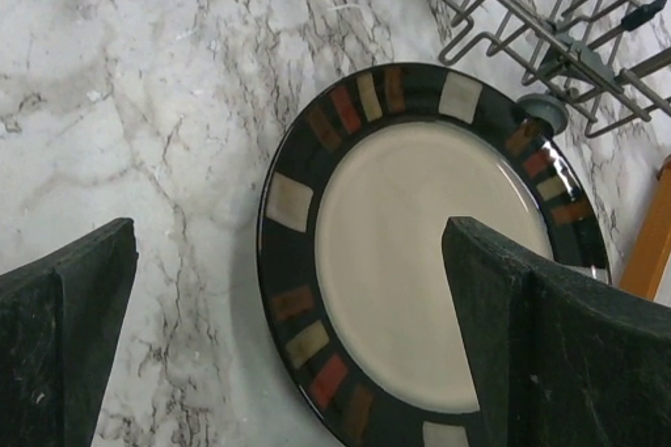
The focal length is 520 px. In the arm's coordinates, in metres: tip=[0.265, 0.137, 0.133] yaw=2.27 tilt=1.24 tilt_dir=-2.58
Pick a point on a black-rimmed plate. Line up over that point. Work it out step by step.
Black-rimmed plate: at (384, 429)
Spot straight below the gripper: (205, 275)
Gap right in the image ≈ 0.077 m
Gap up in the image ≈ -0.070 m
Image right, in the arm's axes = (cos(yaw), sin(yaw)) = (cos(2.27), sin(2.27)) = (-0.644, 0.765)
Image up, in the arm's axes = (-sin(yaw), cos(yaw)) = (-0.765, -0.644)
Move = gap right × image right + gap up × image up = 0.077 × (-0.644, 0.765) + (-0.070) × (-0.765, -0.644) = (0.004, 0.104) m
New position = tip + move = (0.265, 0.137) + (0.004, 0.104) = (0.269, 0.241) m
Length of the move = √(0.004² + 0.104²) = 0.104 m
Lined up before moving (within 0.02 m)? 0.104 ≥ 0.02, so no
